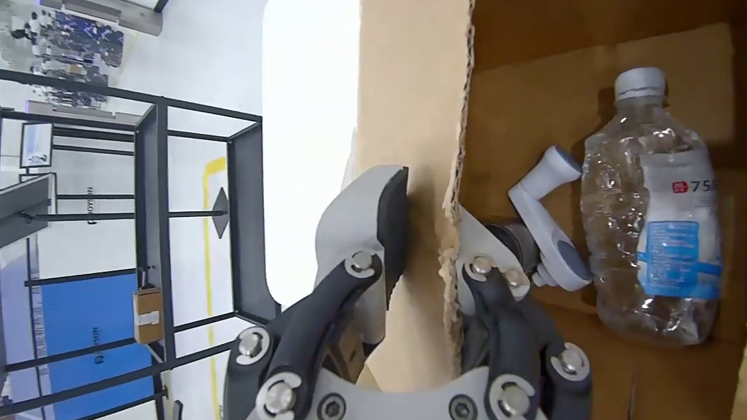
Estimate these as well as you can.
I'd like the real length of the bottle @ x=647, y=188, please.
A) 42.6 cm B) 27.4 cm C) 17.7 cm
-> C
